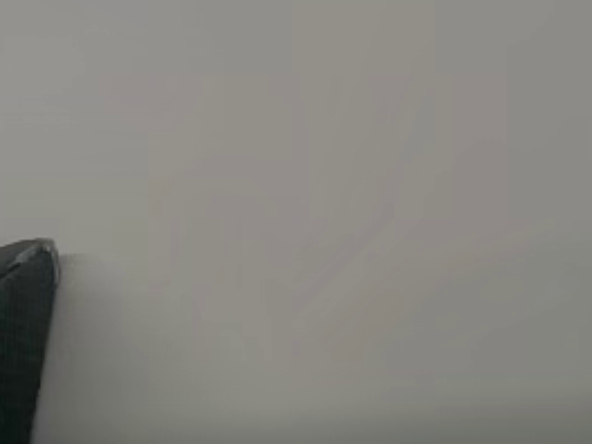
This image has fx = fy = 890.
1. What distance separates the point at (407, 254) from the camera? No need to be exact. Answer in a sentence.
In this image, the depth of the point at (407, 254) is roughly 4 inches.
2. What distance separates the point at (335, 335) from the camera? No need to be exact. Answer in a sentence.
In this image, the depth of the point at (335, 335) is roughly 4 inches.
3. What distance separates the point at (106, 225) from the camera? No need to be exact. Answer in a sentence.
In this image, the depth of the point at (106, 225) is roughly 4 inches.
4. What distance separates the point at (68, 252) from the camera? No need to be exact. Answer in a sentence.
In this image, the depth of the point at (68, 252) is roughly 4 inches.
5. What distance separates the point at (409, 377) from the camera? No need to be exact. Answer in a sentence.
In this image, the depth of the point at (409, 377) is roughly 4 inches.
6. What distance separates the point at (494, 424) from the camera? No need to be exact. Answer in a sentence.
In this image, the depth of the point at (494, 424) is roughly 4 inches.
